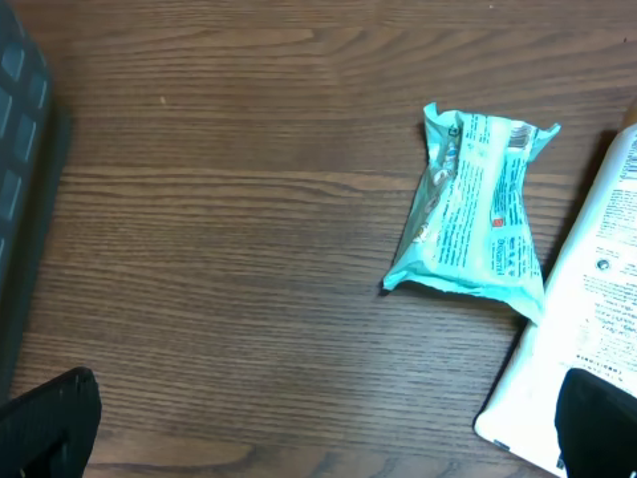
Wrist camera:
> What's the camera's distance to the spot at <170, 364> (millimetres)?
241 millimetres.
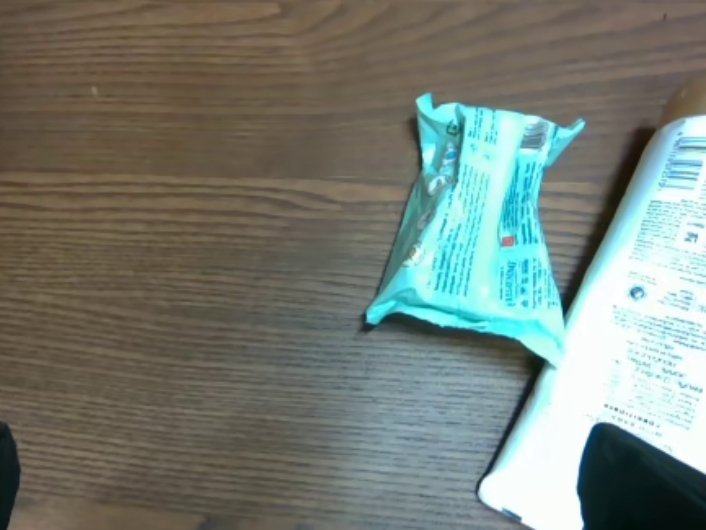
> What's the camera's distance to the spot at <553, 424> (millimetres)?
220 millimetres.
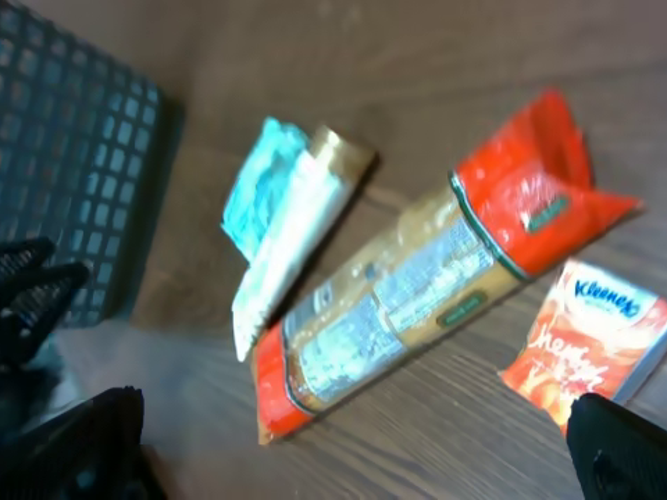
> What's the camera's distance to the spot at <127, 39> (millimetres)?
948 millimetres.
